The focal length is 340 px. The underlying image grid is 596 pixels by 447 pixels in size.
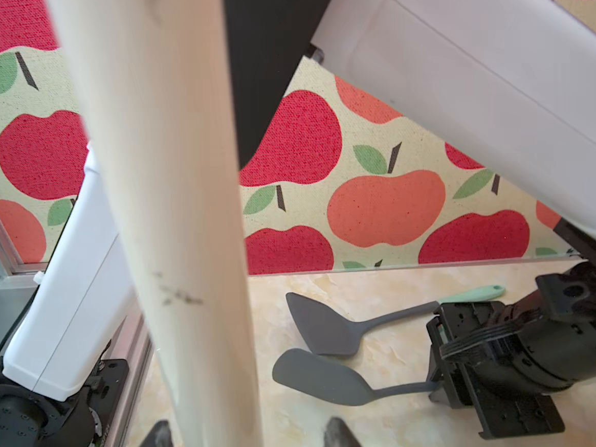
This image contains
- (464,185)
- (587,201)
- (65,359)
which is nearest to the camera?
(587,201)

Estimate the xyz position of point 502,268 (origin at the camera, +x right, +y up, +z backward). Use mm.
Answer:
(307, -68, -582)

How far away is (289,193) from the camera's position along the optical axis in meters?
0.56

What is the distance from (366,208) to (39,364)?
1.632ft

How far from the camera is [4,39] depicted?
0.41 meters

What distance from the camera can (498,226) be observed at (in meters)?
0.65

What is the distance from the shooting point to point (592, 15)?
19.98 inches

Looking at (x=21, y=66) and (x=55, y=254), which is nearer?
(x=55, y=254)

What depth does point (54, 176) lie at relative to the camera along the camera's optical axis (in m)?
0.50

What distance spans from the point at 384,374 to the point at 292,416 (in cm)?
11.9

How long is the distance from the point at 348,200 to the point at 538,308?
35.2 cm

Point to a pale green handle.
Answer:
(474, 295)

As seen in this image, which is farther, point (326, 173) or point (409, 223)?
point (409, 223)

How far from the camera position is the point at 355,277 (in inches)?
21.81

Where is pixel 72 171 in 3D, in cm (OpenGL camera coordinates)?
(-35.7, 7.8, -49.9)

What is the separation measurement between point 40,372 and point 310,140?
430 millimetres

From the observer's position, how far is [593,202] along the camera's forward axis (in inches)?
6.34

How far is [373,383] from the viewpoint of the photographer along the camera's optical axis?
0.40 meters
